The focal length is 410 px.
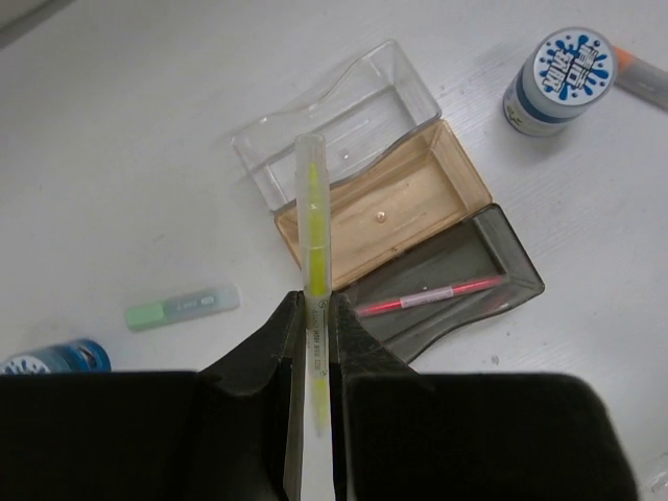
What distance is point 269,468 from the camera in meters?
0.063

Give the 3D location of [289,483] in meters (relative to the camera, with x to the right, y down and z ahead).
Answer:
(-0.009, 0.044, 0.079)

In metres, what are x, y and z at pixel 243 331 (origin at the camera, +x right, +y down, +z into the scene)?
(-0.092, 0.074, 0.403)

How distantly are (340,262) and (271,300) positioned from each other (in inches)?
3.04

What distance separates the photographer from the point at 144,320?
0.400 meters

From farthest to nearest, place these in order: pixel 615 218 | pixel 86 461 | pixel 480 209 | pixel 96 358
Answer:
1. pixel 96 358
2. pixel 615 218
3. pixel 480 209
4. pixel 86 461

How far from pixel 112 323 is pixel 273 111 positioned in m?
0.273

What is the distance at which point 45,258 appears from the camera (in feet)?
1.411

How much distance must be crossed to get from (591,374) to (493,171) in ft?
0.670

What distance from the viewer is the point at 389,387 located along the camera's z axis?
0.033 metres

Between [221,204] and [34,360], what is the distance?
213mm

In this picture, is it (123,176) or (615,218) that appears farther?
(123,176)

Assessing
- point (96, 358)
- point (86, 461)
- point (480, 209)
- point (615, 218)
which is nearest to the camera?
point (86, 461)

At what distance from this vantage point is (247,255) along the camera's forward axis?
1.328ft

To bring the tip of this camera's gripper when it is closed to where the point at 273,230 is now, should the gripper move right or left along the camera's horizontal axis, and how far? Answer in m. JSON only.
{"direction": "left", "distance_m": 0.056}

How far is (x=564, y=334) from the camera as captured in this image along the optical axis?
36.9 centimetres

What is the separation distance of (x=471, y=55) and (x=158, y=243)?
359 millimetres

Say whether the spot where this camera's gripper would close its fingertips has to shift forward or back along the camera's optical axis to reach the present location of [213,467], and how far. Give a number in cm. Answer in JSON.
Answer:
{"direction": "back", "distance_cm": 10.8}

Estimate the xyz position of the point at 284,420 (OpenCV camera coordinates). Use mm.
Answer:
(-9, 27, 67)

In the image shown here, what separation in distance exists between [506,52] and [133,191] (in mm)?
393

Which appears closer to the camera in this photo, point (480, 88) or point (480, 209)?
point (480, 209)

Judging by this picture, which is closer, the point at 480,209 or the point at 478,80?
the point at 480,209

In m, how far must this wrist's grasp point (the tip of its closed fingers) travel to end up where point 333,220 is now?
0.250

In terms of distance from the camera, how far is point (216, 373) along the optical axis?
7.6 cm

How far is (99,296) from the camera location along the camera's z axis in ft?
1.383

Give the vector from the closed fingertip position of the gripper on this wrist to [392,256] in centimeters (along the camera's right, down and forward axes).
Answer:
(5.8, -1.6, 23.5)

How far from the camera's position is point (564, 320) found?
369 millimetres
